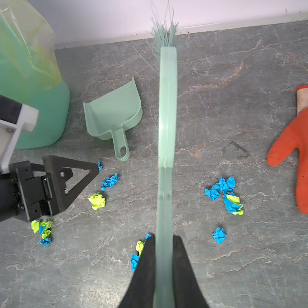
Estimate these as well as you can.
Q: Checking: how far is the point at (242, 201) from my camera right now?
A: 0.30 m
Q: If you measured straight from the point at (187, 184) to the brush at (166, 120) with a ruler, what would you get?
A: 0.26 m
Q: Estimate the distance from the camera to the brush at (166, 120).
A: 0.09 m
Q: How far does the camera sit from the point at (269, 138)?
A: 0.32 m
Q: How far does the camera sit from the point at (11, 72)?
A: 0.30 m
